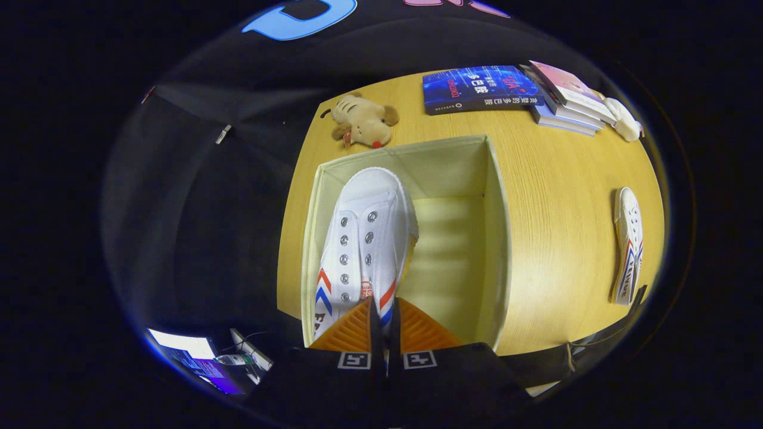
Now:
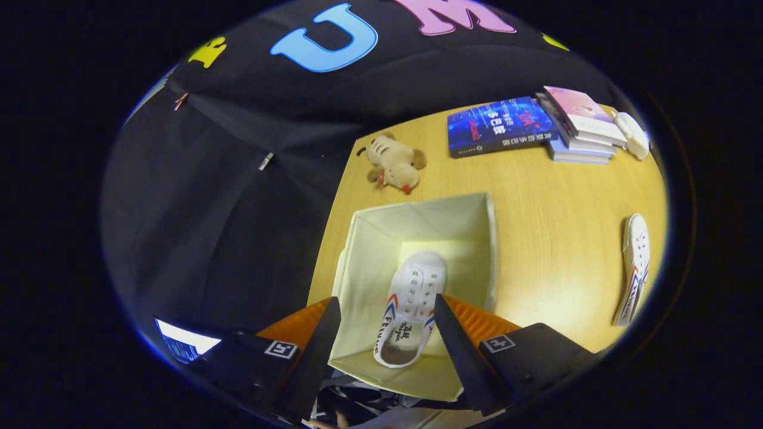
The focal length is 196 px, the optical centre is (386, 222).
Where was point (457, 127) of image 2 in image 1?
[434, 86]
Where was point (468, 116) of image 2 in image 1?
[446, 76]
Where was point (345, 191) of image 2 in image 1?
[307, 155]
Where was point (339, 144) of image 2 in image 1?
[301, 110]
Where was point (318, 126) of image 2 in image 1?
[280, 91]
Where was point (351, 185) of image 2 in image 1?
[314, 148]
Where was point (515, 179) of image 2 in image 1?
[499, 138]
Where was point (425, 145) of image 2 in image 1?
[398, 103]
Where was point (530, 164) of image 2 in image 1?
[514, 125]
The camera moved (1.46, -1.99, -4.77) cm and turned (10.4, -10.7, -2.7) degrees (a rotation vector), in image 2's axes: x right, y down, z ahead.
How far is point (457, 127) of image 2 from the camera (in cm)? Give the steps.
Same point in image 1: (434, 86)
Lens distortion: too large to triangulate
Depth ≈ 42.1 cm
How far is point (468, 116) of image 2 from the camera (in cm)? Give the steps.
Same point in image 1: (446, 76)
Lens distortion: too large to triangulate
Depth ≈ 41.1 cm
